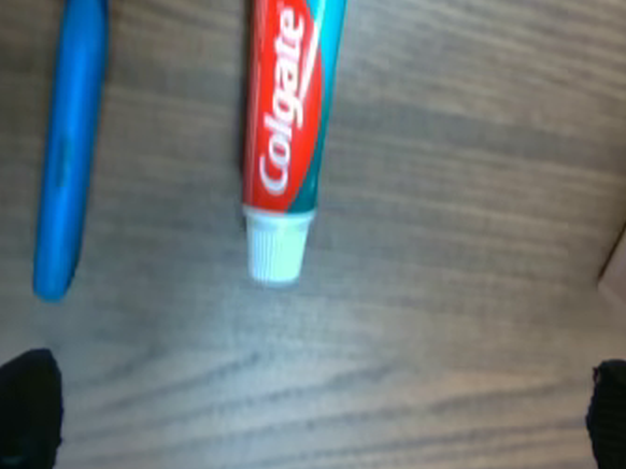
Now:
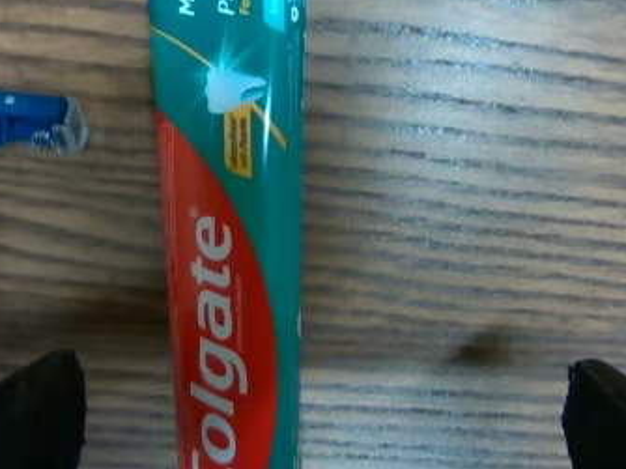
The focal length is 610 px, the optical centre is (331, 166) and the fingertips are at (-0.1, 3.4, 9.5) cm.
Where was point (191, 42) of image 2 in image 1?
out of view
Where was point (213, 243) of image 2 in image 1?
[291, 28]
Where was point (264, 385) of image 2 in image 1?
[311, 123]
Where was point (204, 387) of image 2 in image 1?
[274, 118]
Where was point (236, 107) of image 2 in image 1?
out of view
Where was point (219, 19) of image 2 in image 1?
out of view
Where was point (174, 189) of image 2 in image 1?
out of view
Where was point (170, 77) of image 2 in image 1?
out of view
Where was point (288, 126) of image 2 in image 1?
out of view
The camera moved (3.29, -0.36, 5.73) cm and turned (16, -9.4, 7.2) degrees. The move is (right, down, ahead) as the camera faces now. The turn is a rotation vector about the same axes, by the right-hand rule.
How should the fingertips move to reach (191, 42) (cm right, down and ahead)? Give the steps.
In image 1: out of view, so can't triangulate
Depth by eye ≈ 10.1 cm
Right of the camera = (x − centre x) × depth / focal length = (191 − 331) × 10.1 / 610 = -2.3 cm
Down from the camera = (y − centre y) × depth / focal length = (42 − 166) × 10.1 / 610 = -2.1 cm
Offset = (right, down, depth) − fingertips = (-2.3, -2.1, 10.1) − (-0.1, 3.4, 9.5) = (-2.2, -5.5, 0.6) cm
Between the fingers? no
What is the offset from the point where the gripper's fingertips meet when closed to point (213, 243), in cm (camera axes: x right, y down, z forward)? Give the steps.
In image 1: (291, 28)
Lens distortion: small
Corrected for the turn = (291, 28) rotated by (-16, 9.4, -7.2) degrees = (385, 200)
Disparity in x = 385 − 213 = 172 px
Pixels from centre = 385 − 331 = 54 px
Depth = (focal length × move right − pixels from centre × move ahead) / disparity = (610 × 3.29 − 54 × 5.73) / 172 = (2006.9 − 309.42) / 172 = 1697.48 / 172 = 9.9 cm
Right of the camera = (x − centre x) × depth / focal length = (213 − 331) × 9.9 / 610 = -1.9 cm
Down from the camera = (y − centre y) × depth / focal length = (243 − 166) × 9.9 / 610 = 1.2 cm
Offset = (right, down, depth) − fingertips = (-1.9, 1.2, 9.9) − (-0.1, 3.4, 9.5) = (-1.8, -2.2, 0.4) cm
Between the fingers? maybe
